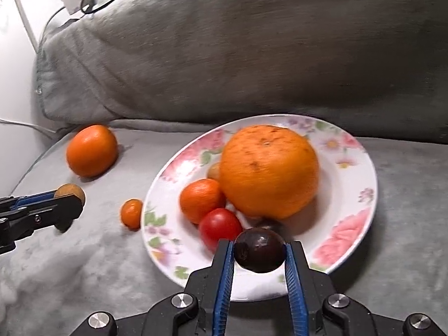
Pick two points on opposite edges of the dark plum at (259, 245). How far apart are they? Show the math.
Real size ≈ 2.0 cm
Edge pixels: (259, 227), (259, 273)
Size in the image = 273 − 227 = 46 px
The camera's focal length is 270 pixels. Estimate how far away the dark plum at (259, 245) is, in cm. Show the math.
Distance = focal length × real size / size in the image = 270 × 2.0 / 46 = 11.7 cm
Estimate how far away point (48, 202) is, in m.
0.152
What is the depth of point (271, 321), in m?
0.151
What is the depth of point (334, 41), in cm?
19.9
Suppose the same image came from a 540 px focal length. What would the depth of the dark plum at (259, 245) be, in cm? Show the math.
Distance = focal length × real size / size in the image = 540 × 2.0 / 46 = 23.5 cm
